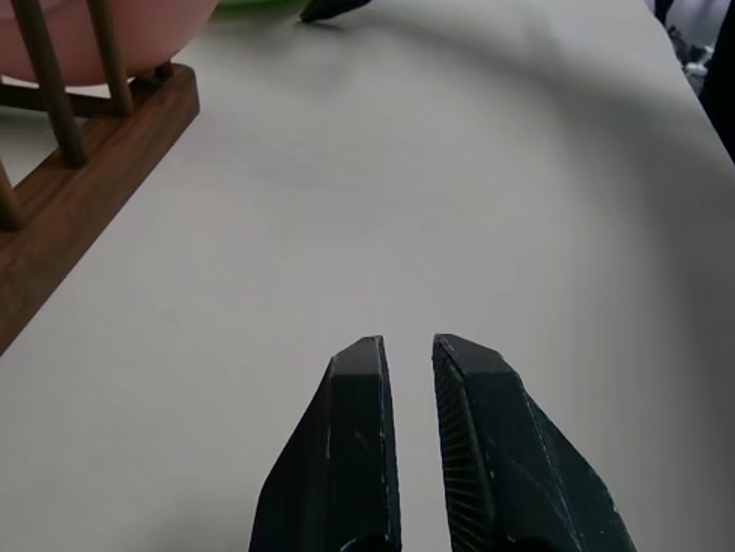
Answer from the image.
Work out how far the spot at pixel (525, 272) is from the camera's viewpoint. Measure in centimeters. Seen from the camera, the spot at pixel (525, 272) lies at a depth of 22.0 centimeters.
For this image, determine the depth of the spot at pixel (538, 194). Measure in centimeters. Seen from the camera, the spot at pixel (538, 194) lies at a depth of 25.9 centimeters.
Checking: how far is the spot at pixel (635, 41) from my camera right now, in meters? The estimated depth of the spot at pixel (635, 41) from the camera is 0.401 meters.
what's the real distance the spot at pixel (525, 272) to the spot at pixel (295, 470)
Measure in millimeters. The straight-line distance between the spot at pixel (525, 272) and the spot at pixel (295, 470) is 168 millimeters.
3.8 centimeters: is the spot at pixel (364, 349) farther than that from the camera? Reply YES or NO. YES
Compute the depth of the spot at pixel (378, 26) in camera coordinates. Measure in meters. The spot at pixel (378, 26) has a depth from the camera of 0.379 meters.
